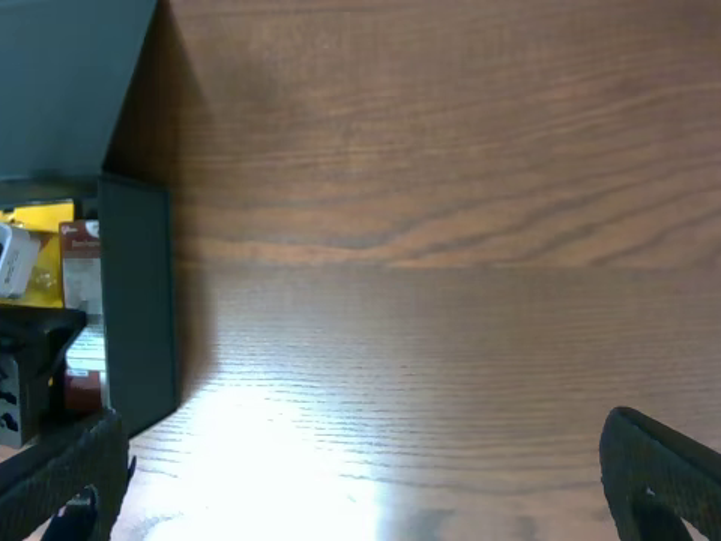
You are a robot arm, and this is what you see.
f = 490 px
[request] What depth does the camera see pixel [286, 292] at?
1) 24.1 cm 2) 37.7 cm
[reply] 2
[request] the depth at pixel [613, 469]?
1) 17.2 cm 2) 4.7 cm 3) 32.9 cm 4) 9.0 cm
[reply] 4
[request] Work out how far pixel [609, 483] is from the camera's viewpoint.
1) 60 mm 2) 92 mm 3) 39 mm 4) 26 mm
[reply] 2
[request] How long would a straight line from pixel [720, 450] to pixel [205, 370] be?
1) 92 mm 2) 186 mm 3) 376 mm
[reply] 3
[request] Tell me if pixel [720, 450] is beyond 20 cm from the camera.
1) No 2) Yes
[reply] 2
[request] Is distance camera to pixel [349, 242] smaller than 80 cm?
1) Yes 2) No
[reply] 1
